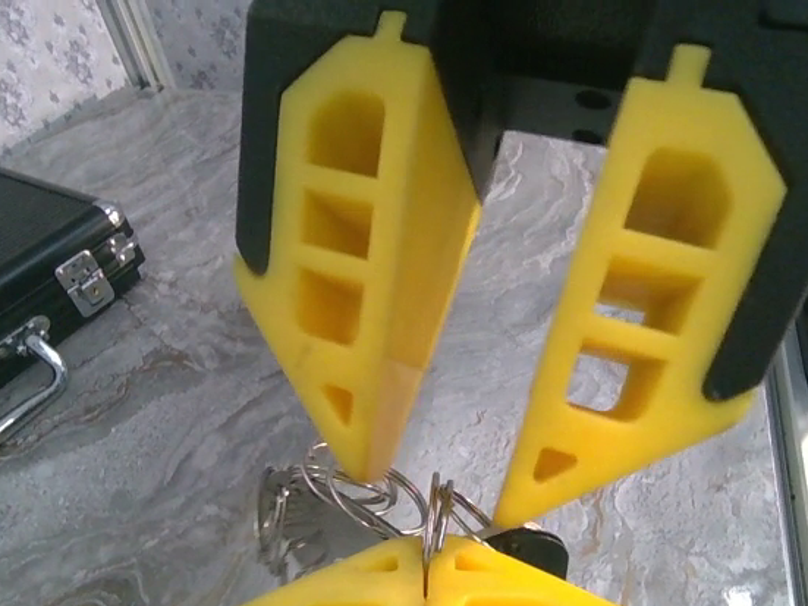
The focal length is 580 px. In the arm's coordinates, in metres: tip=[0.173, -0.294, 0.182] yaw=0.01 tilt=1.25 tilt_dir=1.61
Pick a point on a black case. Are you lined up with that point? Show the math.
Black case: at (10, 280)
Where the gripper would land if lowered vertically: below the picture
Gap right in the picture ≈ -0.255 m
Gap up in the picture ≈ 0.232 m
Picture right, in the arm's axes = (cos(yaw), sin(yaw)) = (cos(0.01), sin(0.01)) = (1.000, 0.010)
Picture up, in the arm's axes = (-sin(yaw), cos(yaw)) = (-0.010, 1.000)
Move = gap right · picture right + gap up · picture up = -0.255 · (1.000, 0.010) + 0.232 · (-0.010, 1.000) = (-0.257, 0.229) m
Goal = tip + move = (0.173, -0.294) + (-0.257, 0.229) = (-0.084, -0.065) m
Distance to move = √((-0.257)² + 0.229²) = 0.344 m
Lined up (within 0.02 m)? 0.344 ≥ 0.02, so no
